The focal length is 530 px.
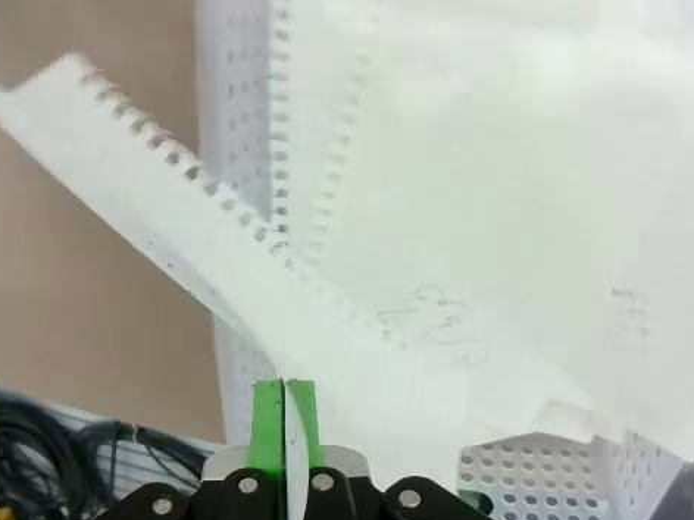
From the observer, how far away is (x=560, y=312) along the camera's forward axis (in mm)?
216

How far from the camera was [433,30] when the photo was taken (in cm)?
18.4

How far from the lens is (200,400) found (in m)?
0.33

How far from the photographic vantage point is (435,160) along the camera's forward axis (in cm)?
20.5

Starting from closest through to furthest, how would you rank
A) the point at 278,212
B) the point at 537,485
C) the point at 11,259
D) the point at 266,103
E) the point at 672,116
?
1. the point at 672,116
2. the point at 266,103
3. the point at 278,212
4. the point at 537,485
5. the point at 11,259

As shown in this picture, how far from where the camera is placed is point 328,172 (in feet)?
0.71

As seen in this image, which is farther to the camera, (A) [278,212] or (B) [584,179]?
(A) [278,212]

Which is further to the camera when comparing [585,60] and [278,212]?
[278,212]

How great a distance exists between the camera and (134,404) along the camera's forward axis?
33.8cm

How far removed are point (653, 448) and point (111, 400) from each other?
34.0 cm

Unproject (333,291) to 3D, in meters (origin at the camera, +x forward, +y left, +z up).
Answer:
(0.239, 0.006, -0.014)

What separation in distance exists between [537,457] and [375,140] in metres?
0.20

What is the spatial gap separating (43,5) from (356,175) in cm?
19.4

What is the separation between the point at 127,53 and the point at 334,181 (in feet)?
0.41

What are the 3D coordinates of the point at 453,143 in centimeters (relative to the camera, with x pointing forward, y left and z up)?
(20.0, -4.1, 4.5)

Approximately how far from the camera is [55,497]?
641mm

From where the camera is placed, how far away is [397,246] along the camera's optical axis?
223mm

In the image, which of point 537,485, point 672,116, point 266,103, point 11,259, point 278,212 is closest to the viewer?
point 672,116

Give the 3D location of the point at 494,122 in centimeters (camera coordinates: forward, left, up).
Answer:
(19.3, -5.6, 5.2)

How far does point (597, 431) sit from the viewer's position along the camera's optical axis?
0.862ft

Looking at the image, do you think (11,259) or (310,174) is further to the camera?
(11,259)

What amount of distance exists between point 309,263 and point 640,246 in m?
0.14

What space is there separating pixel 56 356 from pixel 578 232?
1.098ft
